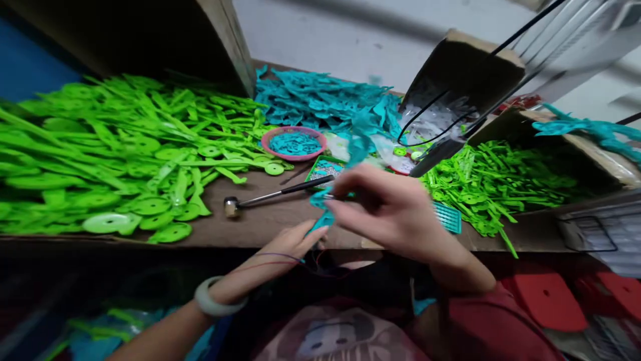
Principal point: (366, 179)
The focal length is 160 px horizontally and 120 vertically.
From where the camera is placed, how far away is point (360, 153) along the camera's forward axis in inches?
10.63

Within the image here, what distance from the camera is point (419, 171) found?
1.265ft

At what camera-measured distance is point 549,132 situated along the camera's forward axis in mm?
392

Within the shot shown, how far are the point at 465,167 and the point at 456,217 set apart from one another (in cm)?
23.1

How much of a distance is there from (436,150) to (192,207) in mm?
527

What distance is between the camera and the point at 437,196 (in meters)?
0.512

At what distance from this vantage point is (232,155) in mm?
421

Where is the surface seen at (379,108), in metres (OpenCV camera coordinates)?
(0.049, -0.352, 0.603)

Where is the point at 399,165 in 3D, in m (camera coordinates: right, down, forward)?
(0.104, -0.062, 0.515)

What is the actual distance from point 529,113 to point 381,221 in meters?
0.695

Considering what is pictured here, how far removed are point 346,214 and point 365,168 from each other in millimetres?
47

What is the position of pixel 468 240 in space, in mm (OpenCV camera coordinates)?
(290, 228, 463)

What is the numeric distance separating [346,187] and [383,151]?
40.5 cm

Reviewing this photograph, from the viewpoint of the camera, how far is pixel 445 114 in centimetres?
67.0

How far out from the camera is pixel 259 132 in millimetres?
487

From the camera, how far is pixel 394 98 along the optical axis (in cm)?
70.6

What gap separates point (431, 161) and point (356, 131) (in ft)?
0.987

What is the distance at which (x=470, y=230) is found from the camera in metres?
0.485
